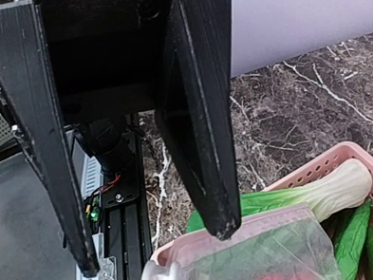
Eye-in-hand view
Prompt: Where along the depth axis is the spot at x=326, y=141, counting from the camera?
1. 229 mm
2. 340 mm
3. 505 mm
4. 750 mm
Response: 3

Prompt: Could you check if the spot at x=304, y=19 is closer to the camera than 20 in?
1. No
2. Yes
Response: 1

